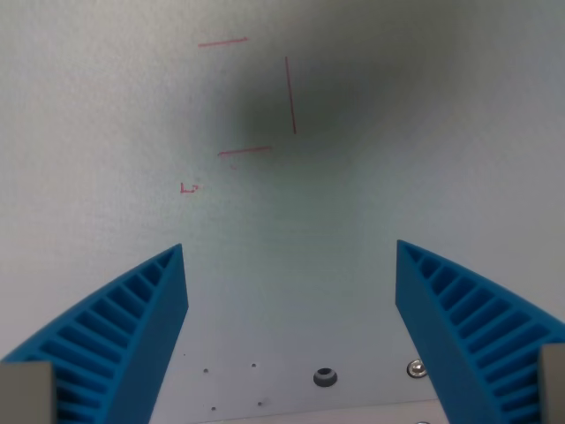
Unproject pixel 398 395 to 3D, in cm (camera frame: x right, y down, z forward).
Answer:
(9.3, 13.9, 43.8)

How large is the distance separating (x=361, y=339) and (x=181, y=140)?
0.661 feet

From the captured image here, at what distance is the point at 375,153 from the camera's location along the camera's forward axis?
344 mm

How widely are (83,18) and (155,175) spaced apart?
99 millimetres

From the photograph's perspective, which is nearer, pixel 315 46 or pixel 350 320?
pixel 315 46

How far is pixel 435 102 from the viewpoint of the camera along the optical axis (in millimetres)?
331

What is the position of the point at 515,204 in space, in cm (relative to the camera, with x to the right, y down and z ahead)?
(15.5, -1.3, 36.3)

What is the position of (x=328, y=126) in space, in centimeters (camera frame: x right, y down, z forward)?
(2.8, -6.1, 33.5)

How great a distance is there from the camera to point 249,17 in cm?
30.6

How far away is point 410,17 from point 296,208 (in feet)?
0.445

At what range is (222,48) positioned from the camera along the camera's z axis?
0.313 m

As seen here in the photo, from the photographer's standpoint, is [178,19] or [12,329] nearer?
[178,19]

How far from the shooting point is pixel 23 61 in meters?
0.314

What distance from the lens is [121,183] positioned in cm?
34.8

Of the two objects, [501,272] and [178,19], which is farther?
[501,272]

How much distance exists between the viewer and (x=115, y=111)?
1.076 feet

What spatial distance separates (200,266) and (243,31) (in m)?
0.160

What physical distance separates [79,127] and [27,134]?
0.032 m

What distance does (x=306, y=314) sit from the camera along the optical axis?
15.71 inches

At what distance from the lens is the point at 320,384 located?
0.431 meters
